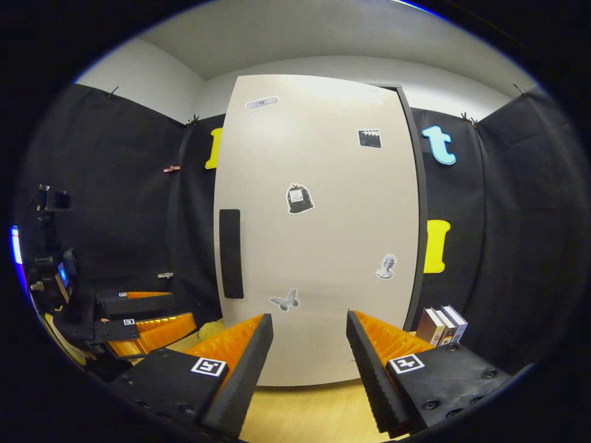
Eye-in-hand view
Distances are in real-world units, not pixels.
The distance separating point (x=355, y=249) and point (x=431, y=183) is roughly 0.699 m.
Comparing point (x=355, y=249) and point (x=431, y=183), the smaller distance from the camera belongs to point (x=355, y=249).
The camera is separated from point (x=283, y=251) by 0.301 m.
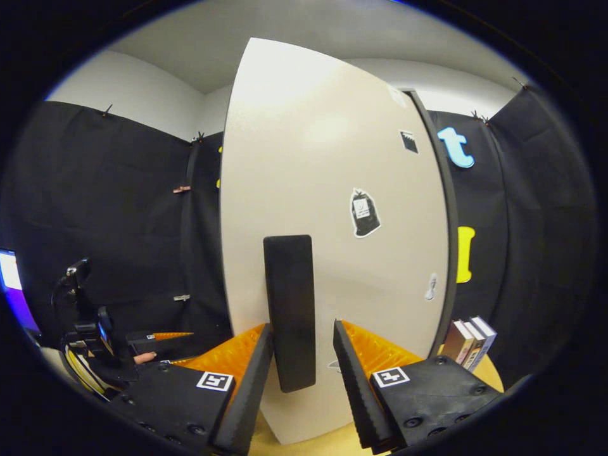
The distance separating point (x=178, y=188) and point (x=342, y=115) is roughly 1.150 m.
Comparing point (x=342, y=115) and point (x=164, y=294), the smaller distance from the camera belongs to point (x=342, y=115).
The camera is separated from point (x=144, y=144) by 0.809 m.
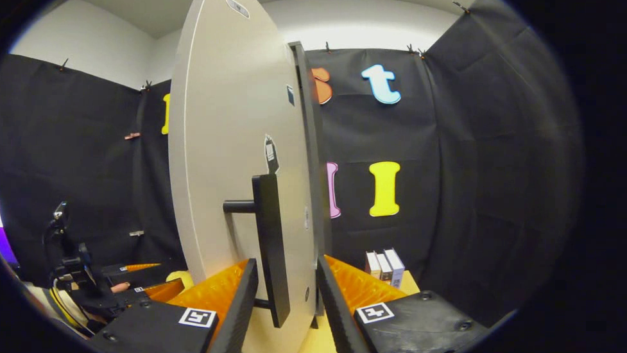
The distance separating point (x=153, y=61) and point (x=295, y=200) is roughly 2.039 m.
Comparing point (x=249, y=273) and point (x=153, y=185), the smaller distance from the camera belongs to point (x=249, y=273).
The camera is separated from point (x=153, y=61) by 1.151 m.
